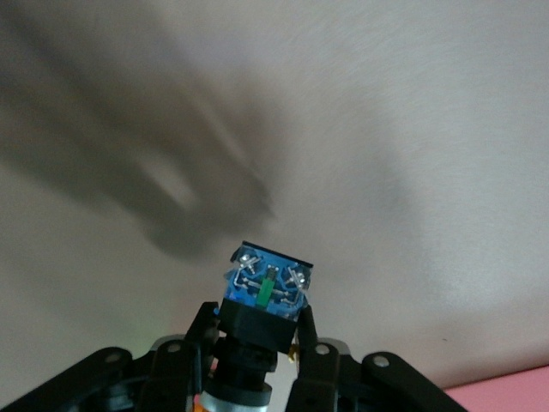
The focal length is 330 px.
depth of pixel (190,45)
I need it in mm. 131 millimeters.
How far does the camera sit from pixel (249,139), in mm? 159 millimeters.
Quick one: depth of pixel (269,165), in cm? 16.9 centimeters.
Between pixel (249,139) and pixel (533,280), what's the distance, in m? 0.243 meters.
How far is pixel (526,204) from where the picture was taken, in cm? 19.8 centimeters.
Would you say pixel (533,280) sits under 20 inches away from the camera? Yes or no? Yes.
